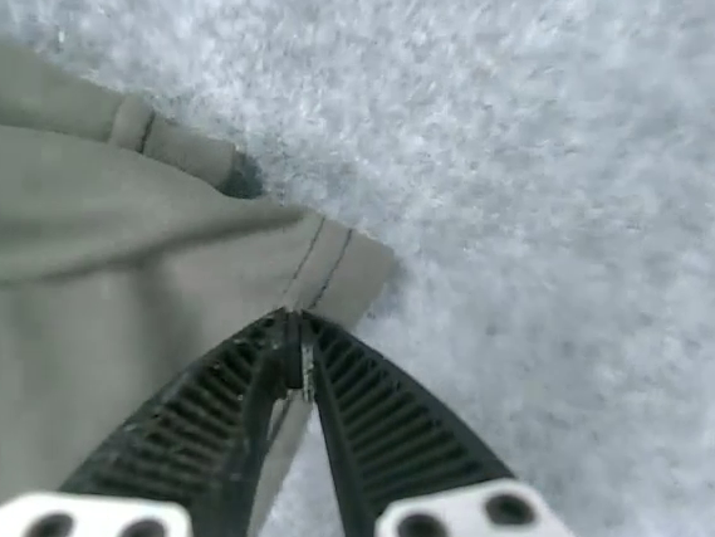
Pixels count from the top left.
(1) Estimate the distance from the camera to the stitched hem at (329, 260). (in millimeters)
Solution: 144
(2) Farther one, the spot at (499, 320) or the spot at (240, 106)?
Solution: spot at (499, 320)
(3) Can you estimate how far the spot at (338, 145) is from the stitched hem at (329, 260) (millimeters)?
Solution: 29
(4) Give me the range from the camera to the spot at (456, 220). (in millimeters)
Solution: 144
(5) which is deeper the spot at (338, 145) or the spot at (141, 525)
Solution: spot at (338, 145)
